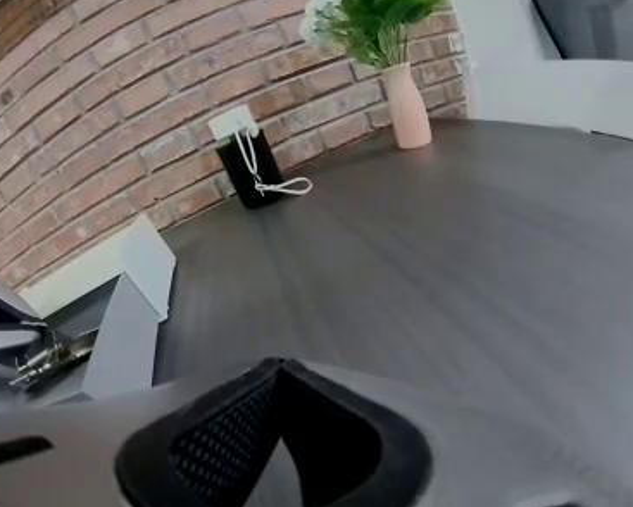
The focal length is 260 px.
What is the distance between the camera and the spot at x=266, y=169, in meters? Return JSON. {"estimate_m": 0.378}
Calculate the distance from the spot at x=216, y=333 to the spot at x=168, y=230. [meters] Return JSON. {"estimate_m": 0.395}
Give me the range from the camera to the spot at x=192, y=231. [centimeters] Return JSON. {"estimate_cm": 42.4}
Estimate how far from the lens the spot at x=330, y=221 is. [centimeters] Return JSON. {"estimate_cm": 28.6}
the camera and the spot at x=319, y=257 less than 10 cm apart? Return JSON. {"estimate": false}
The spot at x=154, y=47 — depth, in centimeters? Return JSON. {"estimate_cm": 34.1}
